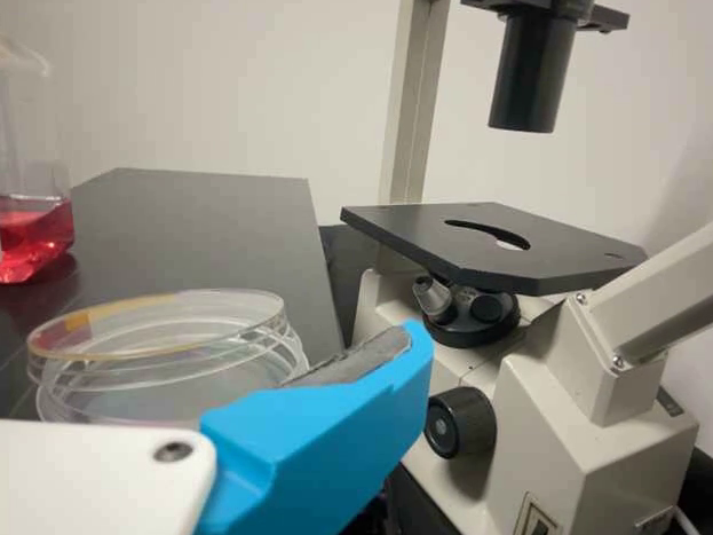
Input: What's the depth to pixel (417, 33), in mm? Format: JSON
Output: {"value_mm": 438}
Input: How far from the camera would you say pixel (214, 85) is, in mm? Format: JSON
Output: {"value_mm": 1031}
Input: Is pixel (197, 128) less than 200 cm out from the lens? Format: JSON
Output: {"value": true}
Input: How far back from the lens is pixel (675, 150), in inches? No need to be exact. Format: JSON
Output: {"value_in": 20}
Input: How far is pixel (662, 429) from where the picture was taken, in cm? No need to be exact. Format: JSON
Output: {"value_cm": 31}
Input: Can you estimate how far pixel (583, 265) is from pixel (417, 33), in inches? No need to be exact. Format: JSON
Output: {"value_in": 10}
